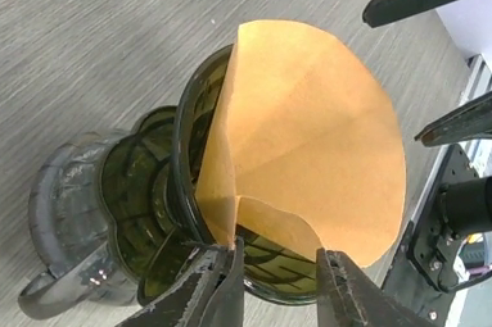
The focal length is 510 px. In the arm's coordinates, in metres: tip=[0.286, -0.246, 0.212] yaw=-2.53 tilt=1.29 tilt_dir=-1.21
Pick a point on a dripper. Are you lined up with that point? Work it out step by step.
Dripper: pixel (154, 194)
Where the gripper would land if lowered straight down: (58, 308)
Error right in the picture ≈ 0.001 m
Error up in the picture ≈ 0.043 m
Picture right, in the arm's axes = (cos(yaw), sin(yaw)) = (cos(-2.53), sin(-2.53)) = (-0.819, -0.574)
Picture up, in the arm's axes = (-sin(yaw), cos(yaw)) = (0.574, -0.819)
Move = error right × picture right + error up × picture up = 0.001 × (-0.819, -0.574) + 0.043 × (0.574, -0.819) = (0.024, -0.036) m
New position = tip + move = (0.286, -0.246) + (0.024, -0.036) = (0.310, -0.282) m
Length of the move = √(0.024² + (-0.036)²) = 0.043 m
Lined up (within 0.02 m)? 0.043 ≥ 0.02, so no
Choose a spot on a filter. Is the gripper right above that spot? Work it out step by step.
Filter: pixel (315, 142)
Where the gripper would land if lowered straight down: (58, 308)
Error right in the picture ≈ 0.035 m
Error up in the picture ≈ 0.056 m
Picture right, in the arm's axes = (cos(yaw), sin(yaw)) = (cos(-2.53), sin(-2.53)) = (-0.819, -0.574)
Picture up, in the arm's axes = (-sin(yaw), cos(yaw)) = (0.574, -0.819)
Move = error right × picture right + error up × picture up = 0.035 × (-0.819, -0.574) + 0.056 × (0.574, -0.819) = (0.003, -0.066) m
New position = tip + move = (0.286, -0.246) + (0.003, -0.066) = (0.289, -0.312) m
Length of the move = √(0.003² + (-0.066)²) = 0.066 m
Lined up (within 0.02 m)? 0.066 ≥ 0.02, so no
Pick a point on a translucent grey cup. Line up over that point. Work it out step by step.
Translucent grey cup: pixel (64, 226)
Where the gripper would land if lowered straight down: (58, 308)
Error right in the picture ≈ -0.019 m
Error up in the picture ≈ 0.035 m
Picture right, in the arm's axes = (cos(yaw), sin(yaw)) = (cos(-2.53), sin(-2.53)) = (-0.819, -0.574)
Picture up, in the arm's axes = (-sin(yaw), cos(yaw)) = (0.574, -0.819)
Move = error right × picture right + error up × picture up = -0.019 × (-0.819, -0.574) + 0.035 × (0.574, -0.819) = (0.036, -0.018) m
New position = tip + move = (0.286, -0.246) + (0.036, -0.018) = (0.322, -0.264) m
Length of the move = √(0.036² + (-0.018)²) = 0.040 m
Lined up already (within 0.02 m)? 0.040 ≥ 0.02, so no
